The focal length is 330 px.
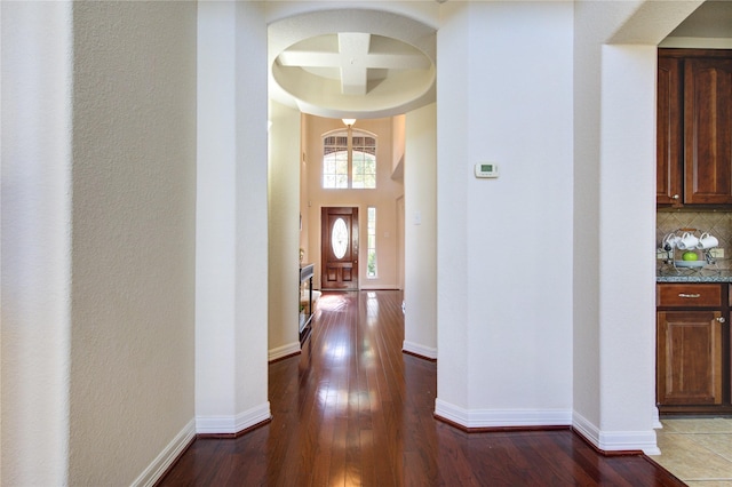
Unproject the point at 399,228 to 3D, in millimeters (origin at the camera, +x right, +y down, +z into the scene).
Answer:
(820, -375, 7996)

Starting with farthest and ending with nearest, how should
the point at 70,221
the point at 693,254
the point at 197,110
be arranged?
the point at 693,254 > the point at 197,110 > the point at 70,221

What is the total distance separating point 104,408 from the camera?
1165 millimetres

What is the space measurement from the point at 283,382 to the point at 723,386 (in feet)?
9.21

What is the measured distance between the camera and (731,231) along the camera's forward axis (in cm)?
233

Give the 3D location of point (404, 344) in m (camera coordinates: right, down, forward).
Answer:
(0.38, 1.01, 3.30)

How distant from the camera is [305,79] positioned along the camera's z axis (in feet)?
10.0

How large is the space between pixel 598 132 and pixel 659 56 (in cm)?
96

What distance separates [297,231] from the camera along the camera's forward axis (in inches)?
130

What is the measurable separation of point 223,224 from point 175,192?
0.95 ft

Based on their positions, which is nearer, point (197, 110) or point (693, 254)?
point (197, 110)

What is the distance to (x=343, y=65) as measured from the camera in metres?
2.68

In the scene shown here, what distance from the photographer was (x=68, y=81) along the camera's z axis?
1.05m

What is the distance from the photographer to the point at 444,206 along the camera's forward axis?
1.98 metres

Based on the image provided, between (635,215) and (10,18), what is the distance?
8.74ft

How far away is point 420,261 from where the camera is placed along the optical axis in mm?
3205

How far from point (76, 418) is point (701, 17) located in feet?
12.5

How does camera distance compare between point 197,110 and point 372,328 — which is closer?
point 197,110

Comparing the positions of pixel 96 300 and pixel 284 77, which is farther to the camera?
pixel 284 77

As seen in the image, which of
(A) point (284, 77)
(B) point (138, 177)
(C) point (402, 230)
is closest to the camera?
(B) point (138, 177)

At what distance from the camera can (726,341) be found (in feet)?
6.37

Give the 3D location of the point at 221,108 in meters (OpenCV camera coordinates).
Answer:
(-0.80, -0.75, 1.83)

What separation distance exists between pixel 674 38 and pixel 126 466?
375 centimetres
